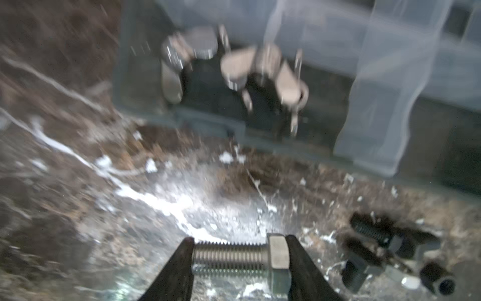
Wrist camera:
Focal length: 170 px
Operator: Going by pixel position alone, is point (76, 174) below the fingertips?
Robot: no
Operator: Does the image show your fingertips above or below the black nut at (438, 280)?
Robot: above
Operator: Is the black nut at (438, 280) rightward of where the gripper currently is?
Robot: yes
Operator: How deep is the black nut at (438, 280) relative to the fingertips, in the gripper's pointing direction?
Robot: approximately 0.020 m
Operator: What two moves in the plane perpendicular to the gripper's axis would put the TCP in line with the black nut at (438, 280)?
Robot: 0.167 m right, then 0.068 m down
